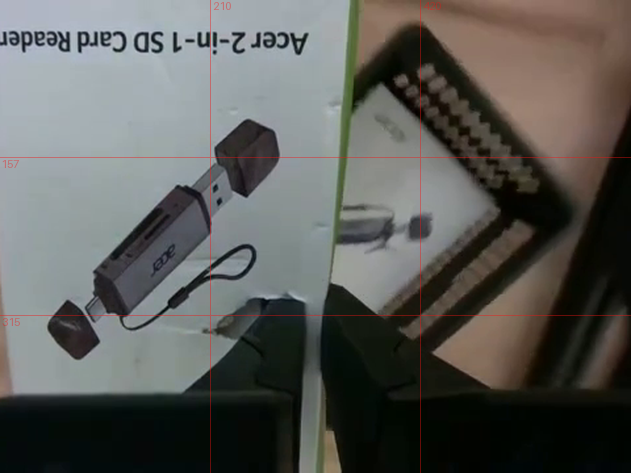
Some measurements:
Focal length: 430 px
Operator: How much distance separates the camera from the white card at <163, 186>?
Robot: The white card at <163, 186> sits about 9.1 cm away.
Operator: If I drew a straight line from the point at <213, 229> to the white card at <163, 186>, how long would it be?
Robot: Somewhere around 1.4 cm.
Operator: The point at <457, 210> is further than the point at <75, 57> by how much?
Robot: Estimated 14.5 cm.
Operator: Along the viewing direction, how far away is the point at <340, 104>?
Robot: It's 8.8 cm away.
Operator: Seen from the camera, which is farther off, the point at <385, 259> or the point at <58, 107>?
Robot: My answer is the point at <385, 259>.
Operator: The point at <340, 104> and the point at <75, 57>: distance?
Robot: roughly 5.7 cm
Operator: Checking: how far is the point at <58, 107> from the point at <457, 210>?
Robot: About 19.3 cm.
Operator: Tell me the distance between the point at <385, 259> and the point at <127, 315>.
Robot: Best guess: 16.2 cm.
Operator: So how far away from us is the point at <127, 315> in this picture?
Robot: About 9.8 cm.
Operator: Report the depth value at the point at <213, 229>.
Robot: Around 9.3 cm.
